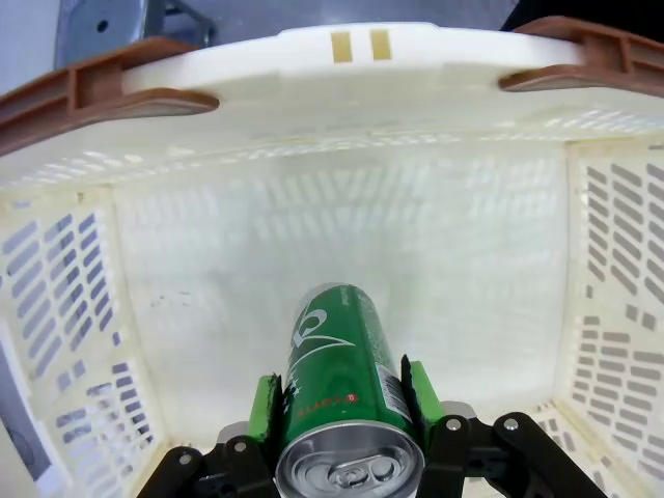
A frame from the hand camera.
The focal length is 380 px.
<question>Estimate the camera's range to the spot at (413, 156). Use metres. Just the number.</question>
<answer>0.251</answer>
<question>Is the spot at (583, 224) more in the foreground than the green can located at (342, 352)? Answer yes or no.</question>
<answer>No</answer>
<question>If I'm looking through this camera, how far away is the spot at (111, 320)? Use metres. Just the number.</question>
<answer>0.247</answer>
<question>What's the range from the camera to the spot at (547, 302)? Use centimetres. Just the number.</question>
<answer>27.4</answer>
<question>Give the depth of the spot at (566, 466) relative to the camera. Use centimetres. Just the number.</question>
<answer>7.3</answer>
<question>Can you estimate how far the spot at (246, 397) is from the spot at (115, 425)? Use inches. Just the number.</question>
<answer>4.2</answer>
